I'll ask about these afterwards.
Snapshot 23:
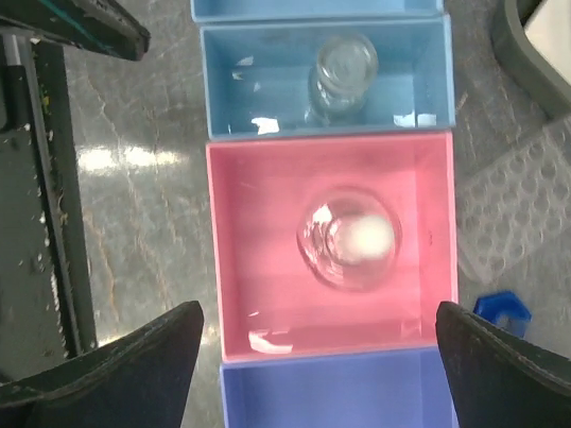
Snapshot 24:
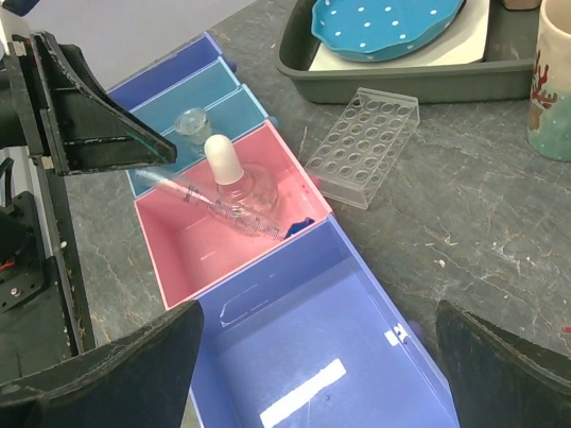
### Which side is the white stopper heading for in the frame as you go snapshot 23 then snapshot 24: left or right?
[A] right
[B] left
B

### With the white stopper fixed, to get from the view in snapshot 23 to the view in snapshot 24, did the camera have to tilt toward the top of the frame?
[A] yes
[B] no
B

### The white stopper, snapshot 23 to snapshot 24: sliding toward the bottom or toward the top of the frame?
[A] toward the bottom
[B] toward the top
B

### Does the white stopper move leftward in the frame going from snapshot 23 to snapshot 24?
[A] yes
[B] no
A

